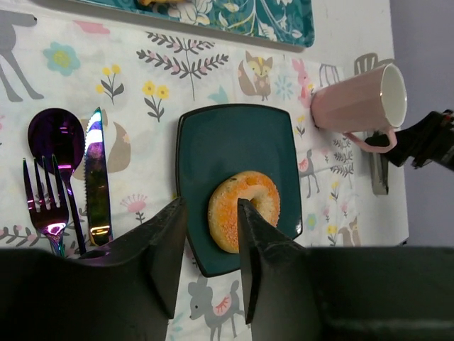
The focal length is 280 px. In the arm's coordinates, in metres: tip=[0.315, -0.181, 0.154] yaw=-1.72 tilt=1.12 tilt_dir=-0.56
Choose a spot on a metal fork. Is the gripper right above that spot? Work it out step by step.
Metal fork: pixel (50, 223)
Where the gripper would land: (123, 201)
Gap right in the picture: about -0.059 m
Gap up in the picture: about -0.017 m
Picture right, in the arm's axes = (cos(yaw), sin(yaw)) = (cos(-1.72), sin(-1.72)) = (-0.149, -0.989)
Picture up, in the arm's axes = (-sin(yaw), cos(yaw)) = (0.989, -0.149)
Move = gap right * picture right + gap up * picture up = -0.059 * (-0.149, -0.989) + (-0.017) * (0.989, -0.149) = (-0.008, 0.061) m
Target = tip + move = (0.315, -0.181) + (-0.008, 0.061) = (0.307, -0.120) m
Length of the move = sqrt((-0.008)^2 + 0.061^2) = 0.062 m
Lined up (within 0.02 m)? 0.062 >= 0.02, so no
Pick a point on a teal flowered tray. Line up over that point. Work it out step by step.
Teal flowered tray: pixel (278, 20)
Where the gripper would land: (123, 201)
Gap right in the picture: about 0.204 m
Gap up in the picture: about 0.252 m
Picture right, in the arm's axes = (cos(yaw), sin(yaw)) = (cos(-1.72), sin(-1.72)) = (-0.149, -0.989)
Picture up, in the arm's axes = (-sin(yaw), cos(yaw)) = (0.989, -0.149)
Move = gap right * picture right + gap up * picture up = 0.204 * (-0.149, -0.989) + 0.252 * (0.989, -0.149) = (0.219, -0.239) m
Target = tip + move = (0.315, -0.181) + (0.219, -0.239) = (0.534, -0.420) m
Length of the move = sqrt(0.219^2 + (-0.239)^2) = 0.324 m
Lined up before the move (within 0.02 m)? 0.324 >= 0.02, so no
